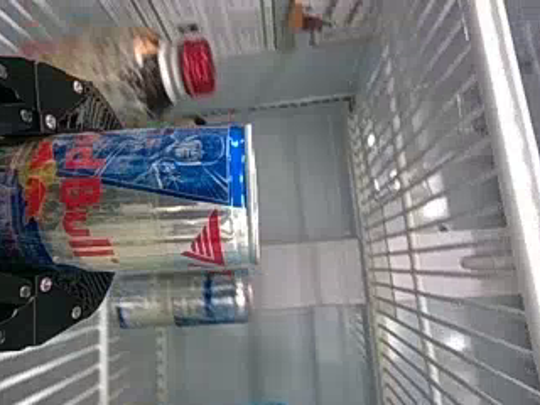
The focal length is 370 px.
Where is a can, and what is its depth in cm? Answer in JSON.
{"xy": [125, 201], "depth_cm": 11.7}
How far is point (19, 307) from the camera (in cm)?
11.5
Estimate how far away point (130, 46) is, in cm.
23.1
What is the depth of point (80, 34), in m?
0.240
